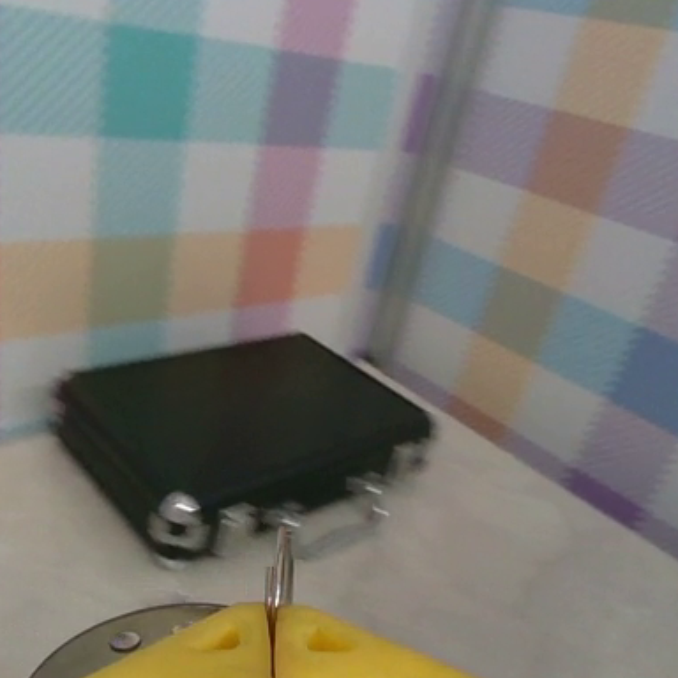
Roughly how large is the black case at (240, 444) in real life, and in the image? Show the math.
Actual size ≈ 30.9 cm
Endpoints: (89, 475), (421, 408)
Size in the image = √((421 − 89)² + (475 − 408)²) = 339 px
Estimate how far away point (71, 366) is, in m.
0.660
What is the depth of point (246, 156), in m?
0.680
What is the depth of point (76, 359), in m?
0.661
